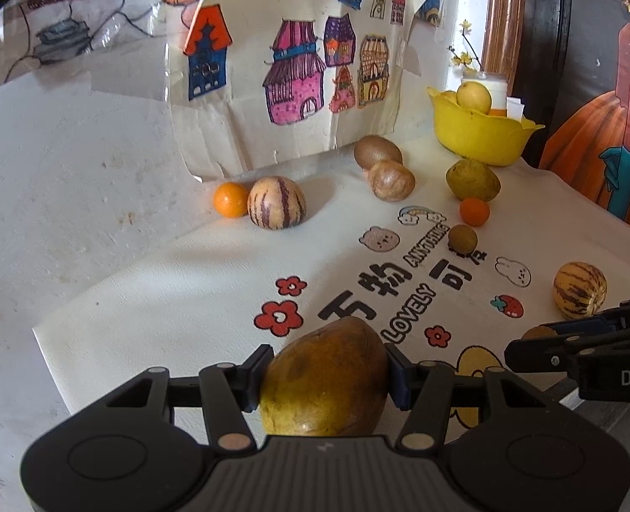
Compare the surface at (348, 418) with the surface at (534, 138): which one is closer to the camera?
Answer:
The surface at (348, 418).
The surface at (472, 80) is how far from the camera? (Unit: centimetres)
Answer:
About 41 cm.
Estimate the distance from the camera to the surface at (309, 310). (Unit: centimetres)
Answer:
21 cm, roughly.
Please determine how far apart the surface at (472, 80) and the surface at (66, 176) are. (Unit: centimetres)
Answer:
About 55 cm apart.
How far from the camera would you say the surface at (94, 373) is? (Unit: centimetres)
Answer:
15 cm from the camera.
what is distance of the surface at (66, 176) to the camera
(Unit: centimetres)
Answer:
Around 17 cm.
